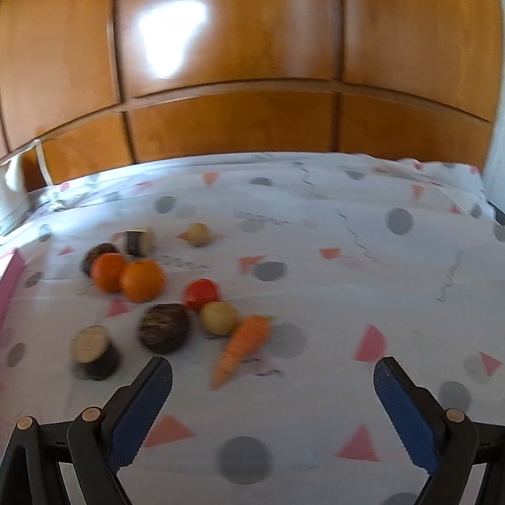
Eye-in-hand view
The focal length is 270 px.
Relative to the small yellow fruit at <197, 234>, does the carrot belong to the background or the foreground of the shot? Return JSON.
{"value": "the foreground"}
Which way, left or right, should the cut brown cylinder at <94, 355> be pushed, as seen from the camera, to bring it to the middle of the picture? Return JSON.
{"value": "right"}
With x increasing rightward in the image, would sorting the list [the carrot, the cut brown cylinder at <94, 355>] by descending x leave it unchanged? Return JSON.
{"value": "yes"}
Compared with the carrot, does the small yellow fruit at <197, 234> have more room between it and the photo's top edge? Return JSON.
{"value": "no"}
